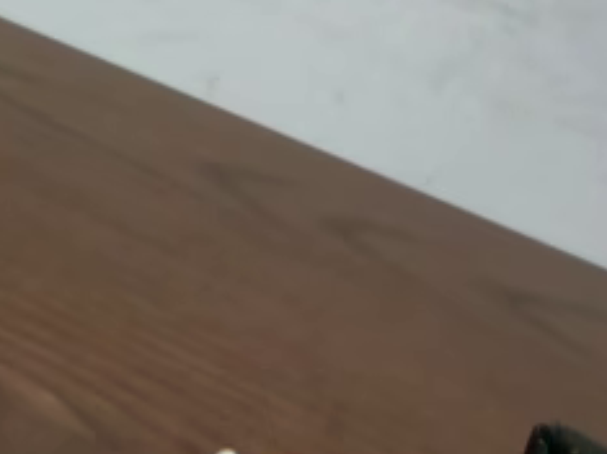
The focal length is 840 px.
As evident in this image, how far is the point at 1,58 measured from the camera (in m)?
0.556

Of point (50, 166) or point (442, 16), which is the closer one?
point (50, 166)

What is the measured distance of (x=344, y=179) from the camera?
622 millimetres

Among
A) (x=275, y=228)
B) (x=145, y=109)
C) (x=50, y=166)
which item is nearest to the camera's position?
(x=50, y=166)

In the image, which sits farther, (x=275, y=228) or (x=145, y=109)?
(x=145, y=109)

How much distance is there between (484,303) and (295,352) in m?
0.166

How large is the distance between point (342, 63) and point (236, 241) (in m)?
0.186

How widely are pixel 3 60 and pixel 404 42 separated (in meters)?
0.278

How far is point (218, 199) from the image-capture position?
523 mm

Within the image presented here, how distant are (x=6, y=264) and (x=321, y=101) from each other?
308 mm

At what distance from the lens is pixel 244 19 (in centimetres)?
60.4

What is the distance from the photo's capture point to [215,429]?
36.3 cm

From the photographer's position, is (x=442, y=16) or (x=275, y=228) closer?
(x=275, y=228)

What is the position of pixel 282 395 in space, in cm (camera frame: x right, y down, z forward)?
(-1.2, 7.7, 40.0)

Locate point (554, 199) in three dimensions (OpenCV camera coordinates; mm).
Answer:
(171, -21, 652)

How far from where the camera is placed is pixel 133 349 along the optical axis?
0.379 m

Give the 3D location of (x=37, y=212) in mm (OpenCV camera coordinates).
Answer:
(-141, -7, 431)

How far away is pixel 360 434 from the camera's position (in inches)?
15.86

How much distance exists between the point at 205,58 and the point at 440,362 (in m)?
0.280

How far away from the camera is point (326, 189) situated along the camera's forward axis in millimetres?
594

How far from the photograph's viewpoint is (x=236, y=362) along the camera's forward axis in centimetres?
40.6

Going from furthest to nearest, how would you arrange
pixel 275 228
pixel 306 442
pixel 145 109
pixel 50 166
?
pixel 145 109, pixel 275 228, pixel 50 166, pixel 306 442

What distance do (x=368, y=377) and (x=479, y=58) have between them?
0.875 ft
